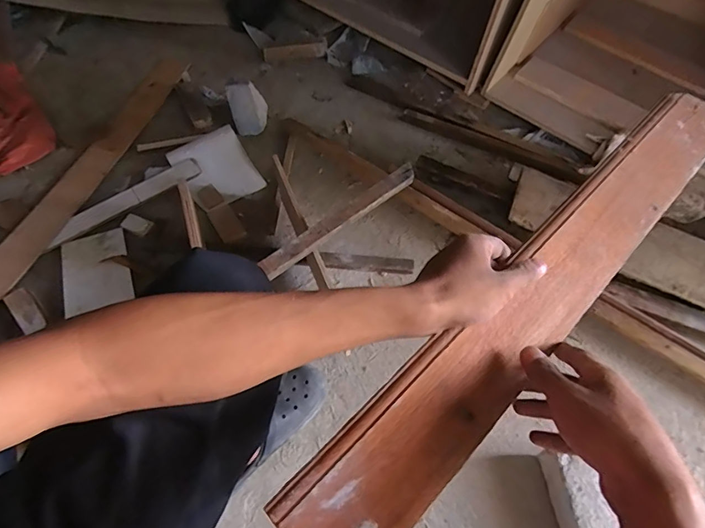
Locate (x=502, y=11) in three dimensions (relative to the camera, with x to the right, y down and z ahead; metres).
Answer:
(0.352, -0.599, 1.074)

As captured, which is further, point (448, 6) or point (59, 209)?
point (448, 6)

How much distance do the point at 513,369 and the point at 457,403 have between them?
6.4cm

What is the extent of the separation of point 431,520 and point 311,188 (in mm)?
721

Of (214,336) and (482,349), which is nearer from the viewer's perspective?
(214,336)

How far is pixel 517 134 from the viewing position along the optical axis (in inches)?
48.06

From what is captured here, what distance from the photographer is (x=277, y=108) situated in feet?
3.987

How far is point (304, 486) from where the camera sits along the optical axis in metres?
0.292

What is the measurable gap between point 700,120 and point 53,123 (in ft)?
4.402

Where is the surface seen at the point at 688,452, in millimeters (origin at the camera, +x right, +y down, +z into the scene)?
(597, 339, 842)

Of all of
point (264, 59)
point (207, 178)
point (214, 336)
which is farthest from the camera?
point (264, 59)

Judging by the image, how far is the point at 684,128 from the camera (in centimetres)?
56.7

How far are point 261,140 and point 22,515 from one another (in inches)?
38.73

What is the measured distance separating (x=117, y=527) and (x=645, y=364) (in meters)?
0.961

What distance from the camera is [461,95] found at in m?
1.264

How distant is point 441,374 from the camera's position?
351 mm

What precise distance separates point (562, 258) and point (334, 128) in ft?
2.874

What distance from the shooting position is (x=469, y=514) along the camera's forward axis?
757mm

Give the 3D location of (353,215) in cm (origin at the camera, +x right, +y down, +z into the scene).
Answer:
(-0.1, -8.7, 79.2)

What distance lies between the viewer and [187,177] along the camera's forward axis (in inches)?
39.81

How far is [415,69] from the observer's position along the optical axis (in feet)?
4.295

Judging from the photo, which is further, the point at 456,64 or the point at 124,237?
the point at 456,64

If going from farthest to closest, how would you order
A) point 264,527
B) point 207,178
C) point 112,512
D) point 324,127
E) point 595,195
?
point 324,127, point 207,178, point 264,527, point 595,195, point 112,512
